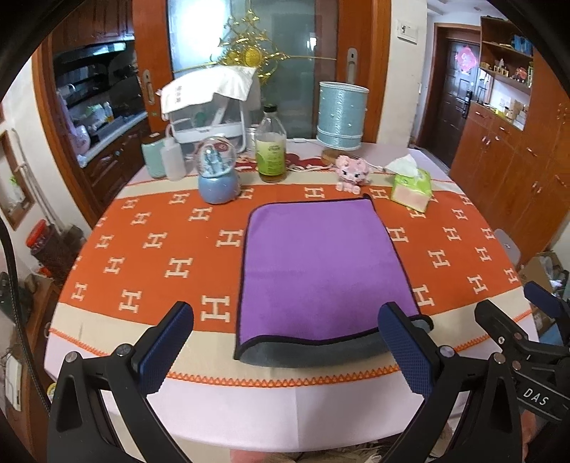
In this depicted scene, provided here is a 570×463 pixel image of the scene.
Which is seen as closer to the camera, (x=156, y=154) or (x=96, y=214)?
(x=156, y=154)

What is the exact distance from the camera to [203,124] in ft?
1.960

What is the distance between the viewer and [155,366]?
0.221ft

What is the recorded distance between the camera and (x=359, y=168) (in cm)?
48.6

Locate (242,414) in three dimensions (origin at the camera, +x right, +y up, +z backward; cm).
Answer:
(-5.3, -22.3, -21.4)

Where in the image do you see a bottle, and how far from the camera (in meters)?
(271, 146), 0.472 meters

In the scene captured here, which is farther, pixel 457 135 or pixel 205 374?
pixel 457 135

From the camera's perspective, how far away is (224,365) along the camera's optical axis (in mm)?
260

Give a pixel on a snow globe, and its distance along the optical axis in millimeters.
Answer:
(217,171), 453 millimeters

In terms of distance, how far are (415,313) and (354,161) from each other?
36.9cm

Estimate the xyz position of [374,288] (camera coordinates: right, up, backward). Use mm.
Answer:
(152, -78, -339)

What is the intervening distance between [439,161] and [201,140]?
3.139 metres

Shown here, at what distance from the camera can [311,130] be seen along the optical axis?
0.802 m

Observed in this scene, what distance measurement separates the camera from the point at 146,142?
52.2cm

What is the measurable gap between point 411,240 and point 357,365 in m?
0.290

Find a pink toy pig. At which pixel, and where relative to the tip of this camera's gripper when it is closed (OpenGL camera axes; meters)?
[351, 173], offset (0.164, 0.200, -0.363)

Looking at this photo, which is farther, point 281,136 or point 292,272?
point 281,136

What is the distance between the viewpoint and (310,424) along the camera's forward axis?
0.206 m

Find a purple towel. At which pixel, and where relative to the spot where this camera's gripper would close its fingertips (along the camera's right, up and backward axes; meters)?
(317,264), offset (0.059, -0.004, -0.243)

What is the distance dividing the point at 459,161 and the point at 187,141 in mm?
2395

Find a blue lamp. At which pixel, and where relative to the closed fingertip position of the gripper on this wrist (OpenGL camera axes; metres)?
[340,116], offset (0.149, 0.362, -0.361)

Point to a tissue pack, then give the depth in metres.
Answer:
(412,187), 0.452 metres

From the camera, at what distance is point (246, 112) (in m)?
0.614
